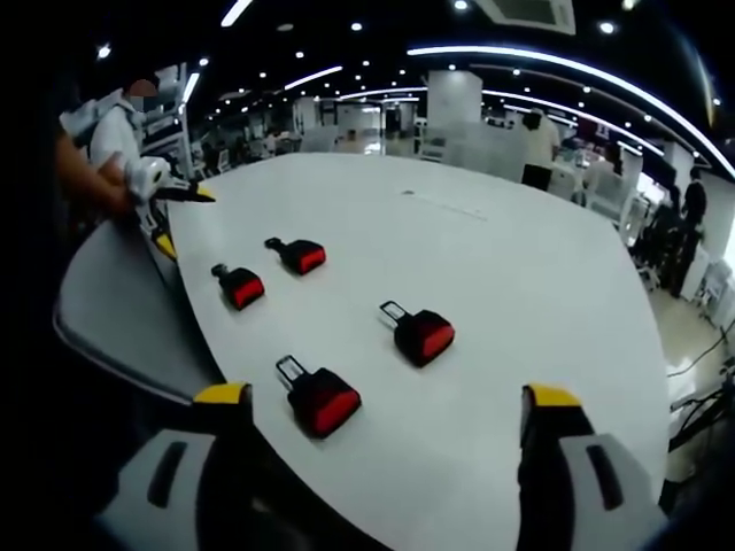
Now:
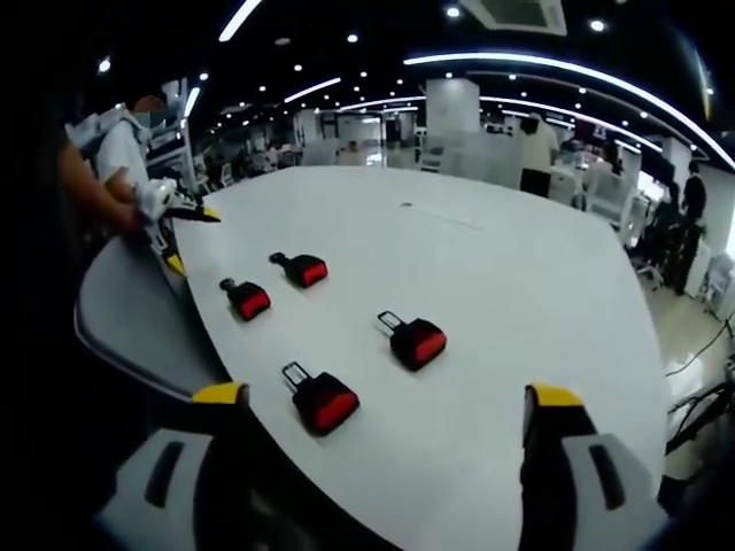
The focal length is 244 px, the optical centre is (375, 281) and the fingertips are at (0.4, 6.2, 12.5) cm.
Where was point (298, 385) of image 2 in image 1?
[293, 381]
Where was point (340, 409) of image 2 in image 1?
[341, 409]
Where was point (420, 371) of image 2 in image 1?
[426, 367]
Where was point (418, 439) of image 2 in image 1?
[424, 440]
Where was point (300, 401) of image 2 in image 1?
[295, 399]
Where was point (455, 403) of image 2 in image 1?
[462, 402]
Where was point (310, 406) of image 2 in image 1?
[307, 405]
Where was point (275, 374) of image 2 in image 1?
[268, 369]
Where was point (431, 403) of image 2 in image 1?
[437, 402]
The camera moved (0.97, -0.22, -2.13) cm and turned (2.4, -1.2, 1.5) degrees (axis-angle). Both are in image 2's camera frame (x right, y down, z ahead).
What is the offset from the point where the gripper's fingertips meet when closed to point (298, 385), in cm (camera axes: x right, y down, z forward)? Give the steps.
Same point in image 1: (293, 381)
Lens distortion: too large to triangulate
Depth by eye ≈ 22.1 cm
Right of the camera ≈ -7.8 cm
Down from the camera ≈ 10.4 cm
From the fingertips = (right, down, depth) - fingertips = (-7.8, 10.4, 22.1) - (0.4, 6.2, 12.5) = (-8.2, 4.2, 9.6) cm
Between the fingers? no
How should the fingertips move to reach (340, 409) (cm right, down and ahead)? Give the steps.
Same point in image 1: (341, 409)
Lens distortion: too large to triangulate
Depth by eye ≈ 19.3 cm
Right of the camera ≈ -3.1 cm
Down from the camera ≈ 11.3 cm
From the fingertips = (right, down, depth) - fingertips = (-3.1, 11.3, 19.3) - (0.4, 6.2, 12.5) = (-3.5, 5.1, 6.8) cm
Between the fingers? no
